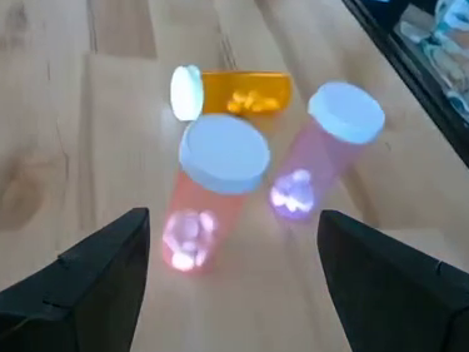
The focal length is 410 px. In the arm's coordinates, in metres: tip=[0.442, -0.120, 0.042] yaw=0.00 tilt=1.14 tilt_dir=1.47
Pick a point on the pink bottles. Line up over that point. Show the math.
Pink bottles: at (221, 181)
Where the gripper would land: (198, 318)
Gap right in the image ≈ -0.007 m (as if seen from straight overhead; perspective puts the point's pixel right of the landing spot)
Gap up in the image ≈ 0.010 m
Image right, in the arm's axes = (cos(yaw), sin(yaw)) = (cos(0.00), sin(0.00)) = (1.000, 0.000)
Image up, in the arm's axes = (-sin(yaw), cos(yaw)) = (0.000, 1.000)
Move = gap right × image right + gap up × image up = -0.007 × (1.000, 0.000) + 0.010 × (0.000, 1.000) = (-0.007, 0.010) m
Goal = tip + move = (0.442, -0.120) + (-0.007, 0.010) = (0.435, -0.110) m
Length of the move = √((-0.007)² + 0.010²) = 0.012 m
Lined up already (within 0.02 m)? 0.012 < 0.02, so yes
